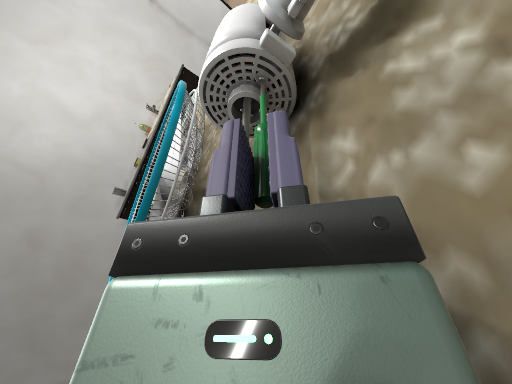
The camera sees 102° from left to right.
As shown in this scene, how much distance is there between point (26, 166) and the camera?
197.1cm

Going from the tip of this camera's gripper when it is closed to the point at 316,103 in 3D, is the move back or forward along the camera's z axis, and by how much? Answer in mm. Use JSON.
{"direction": "forward", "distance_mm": 80}

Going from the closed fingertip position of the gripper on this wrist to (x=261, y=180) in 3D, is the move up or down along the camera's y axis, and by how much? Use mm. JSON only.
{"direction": "down", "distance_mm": 24}

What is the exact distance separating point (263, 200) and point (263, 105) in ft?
0.298

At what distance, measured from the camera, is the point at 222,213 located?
73 millimetres

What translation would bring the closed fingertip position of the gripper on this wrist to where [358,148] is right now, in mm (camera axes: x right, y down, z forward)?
(70, 0, 21)

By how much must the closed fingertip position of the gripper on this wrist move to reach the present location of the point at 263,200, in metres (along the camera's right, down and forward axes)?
(0.001, 0.036, -0.012)

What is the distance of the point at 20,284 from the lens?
1.967 meters

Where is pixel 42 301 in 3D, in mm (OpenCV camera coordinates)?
(-2102, 1078, 2052)

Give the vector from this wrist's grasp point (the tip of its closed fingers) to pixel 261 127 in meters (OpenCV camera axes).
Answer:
(0.001, -0.014, 0.019)

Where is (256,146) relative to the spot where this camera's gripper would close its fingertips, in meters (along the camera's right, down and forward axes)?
(-0.002, 0.001, 0.011)

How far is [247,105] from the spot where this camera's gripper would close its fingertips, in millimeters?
96

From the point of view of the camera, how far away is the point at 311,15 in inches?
11.20

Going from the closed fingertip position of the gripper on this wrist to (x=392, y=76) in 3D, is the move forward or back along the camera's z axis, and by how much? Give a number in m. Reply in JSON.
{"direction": "forward", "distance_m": 0.020}

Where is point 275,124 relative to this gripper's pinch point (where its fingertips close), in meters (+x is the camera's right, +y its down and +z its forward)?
(0.007, -0.002, -0.025)

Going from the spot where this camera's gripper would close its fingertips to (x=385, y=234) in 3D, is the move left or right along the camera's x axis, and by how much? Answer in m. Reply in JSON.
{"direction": "right", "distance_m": 0.033}

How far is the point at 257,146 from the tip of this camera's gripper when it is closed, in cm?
1.0

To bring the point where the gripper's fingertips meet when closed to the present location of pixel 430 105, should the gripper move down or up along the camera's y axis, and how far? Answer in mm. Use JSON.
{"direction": "up", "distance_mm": 19}
